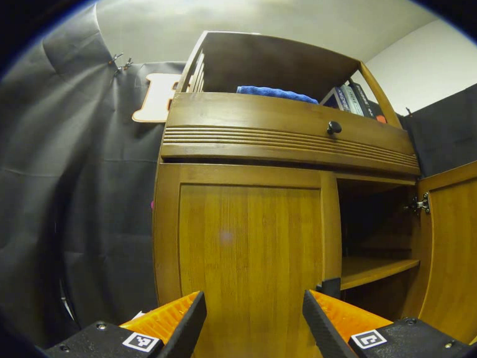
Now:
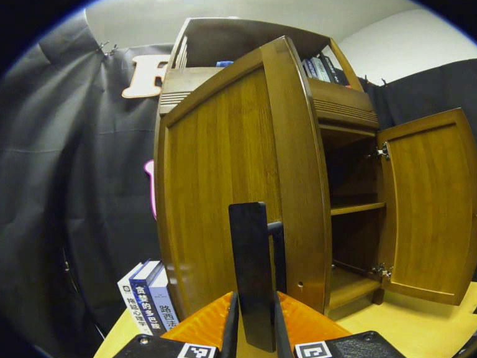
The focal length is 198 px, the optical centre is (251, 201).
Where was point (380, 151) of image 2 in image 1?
[420, 203]
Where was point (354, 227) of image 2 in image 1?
[380, 282]
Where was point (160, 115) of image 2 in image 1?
[163, 157]
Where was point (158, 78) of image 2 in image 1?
[170, 100]
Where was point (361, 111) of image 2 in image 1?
[403, 155]
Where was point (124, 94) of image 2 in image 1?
[134, 117]
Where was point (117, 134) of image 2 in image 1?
[124, 163]
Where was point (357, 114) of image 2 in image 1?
[399, 159]
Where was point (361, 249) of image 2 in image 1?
[385, 305]
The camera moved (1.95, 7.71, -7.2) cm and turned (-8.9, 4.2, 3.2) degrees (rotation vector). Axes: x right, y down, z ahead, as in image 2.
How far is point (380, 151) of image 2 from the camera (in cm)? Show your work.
Match in image 1: (420, 203)
Lens distortion: too large to triangulate
Estimated depth ≈ 42.5 cm
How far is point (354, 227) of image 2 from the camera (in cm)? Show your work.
Match in image 1: (380, 282)
Lens distortion: too large to triangulate
Estimated depth ≈ 57.7 cm
